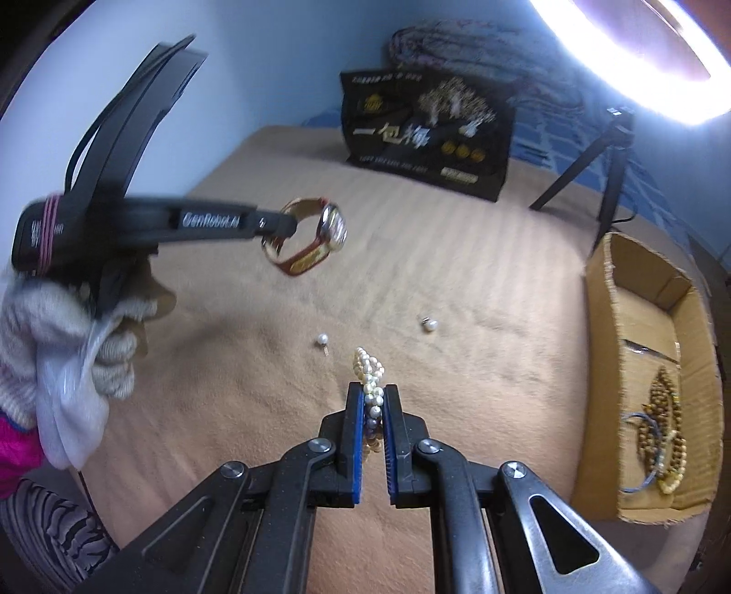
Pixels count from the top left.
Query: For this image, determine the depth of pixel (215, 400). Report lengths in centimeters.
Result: 21.1 cm, roughly.
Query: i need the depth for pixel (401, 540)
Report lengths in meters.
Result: I'd estimate 0.145 m.
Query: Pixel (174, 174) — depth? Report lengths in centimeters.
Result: I'd estimate 38.7 cm.
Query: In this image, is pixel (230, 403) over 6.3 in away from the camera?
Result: Yes
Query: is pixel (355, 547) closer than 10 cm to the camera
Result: No
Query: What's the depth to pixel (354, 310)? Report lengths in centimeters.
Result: Depth: 24.7 cm.
